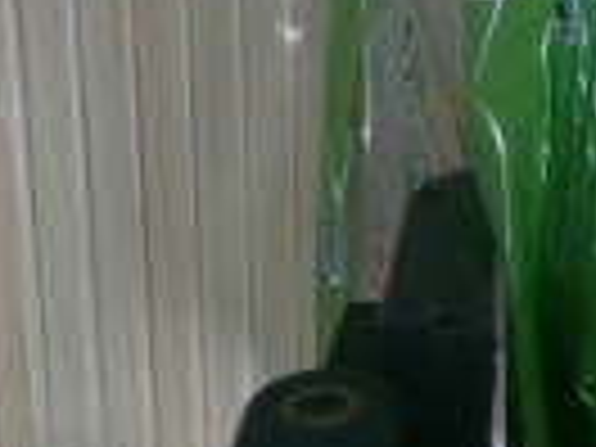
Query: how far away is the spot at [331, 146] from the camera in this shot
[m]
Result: The depth is 0.201m.
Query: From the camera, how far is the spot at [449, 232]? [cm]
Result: 9.0cm or so.
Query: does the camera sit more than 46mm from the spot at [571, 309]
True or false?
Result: true
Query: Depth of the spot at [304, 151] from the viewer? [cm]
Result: Estimated at 21.4cm.
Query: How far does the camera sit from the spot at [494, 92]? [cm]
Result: 8.1cm, roughly.
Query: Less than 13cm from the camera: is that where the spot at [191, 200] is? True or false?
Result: false
